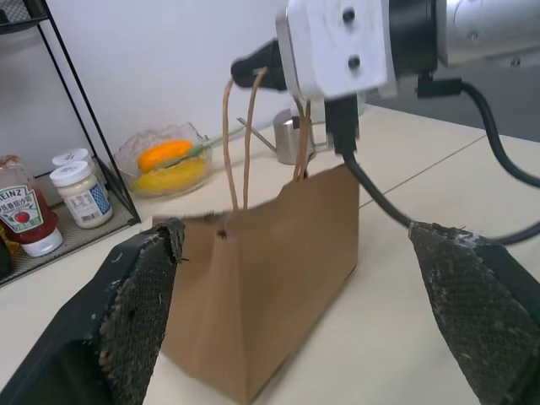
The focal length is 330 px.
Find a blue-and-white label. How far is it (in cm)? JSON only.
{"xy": [88, 195], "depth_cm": 50.3}
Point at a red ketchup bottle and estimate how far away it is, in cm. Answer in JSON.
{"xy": [21, 221], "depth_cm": 45.6}
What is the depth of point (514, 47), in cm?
16.3
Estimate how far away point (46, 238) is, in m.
0.481
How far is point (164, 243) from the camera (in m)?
0.088
